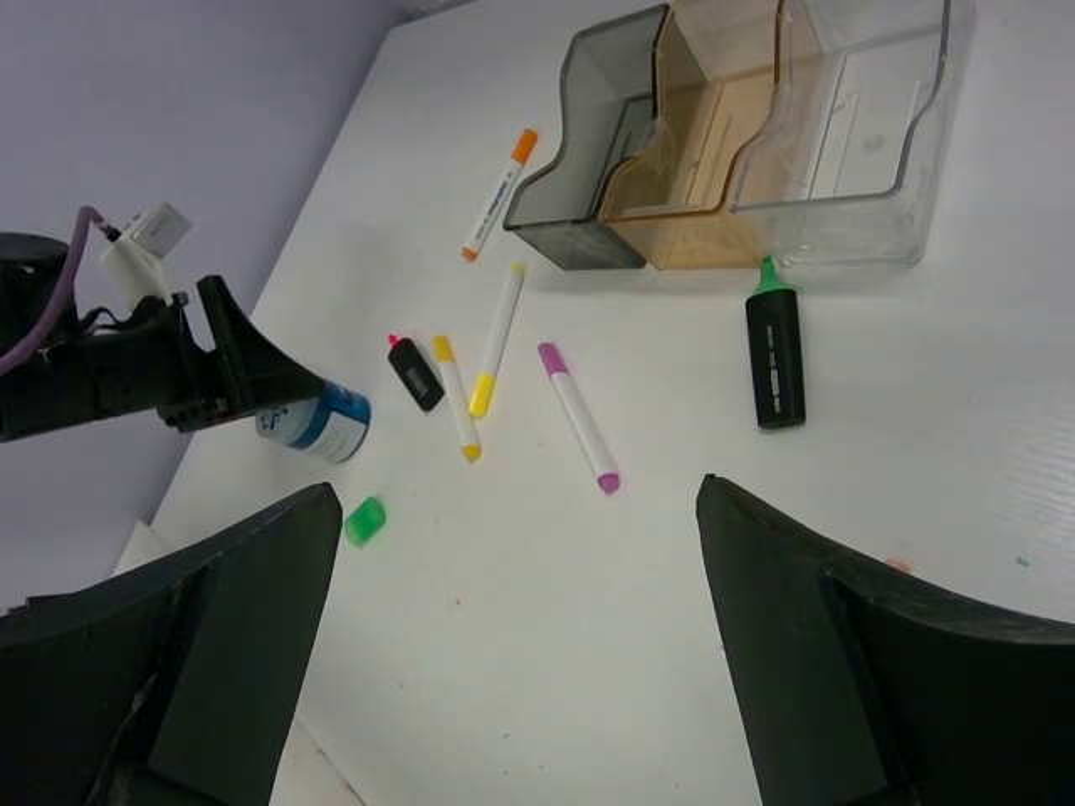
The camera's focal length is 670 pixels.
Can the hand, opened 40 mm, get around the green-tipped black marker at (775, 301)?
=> Yes.
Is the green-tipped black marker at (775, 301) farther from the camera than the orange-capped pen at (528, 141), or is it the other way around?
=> The orange-capped pen.
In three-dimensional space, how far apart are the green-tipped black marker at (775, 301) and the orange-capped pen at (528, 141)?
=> About 298 mm.
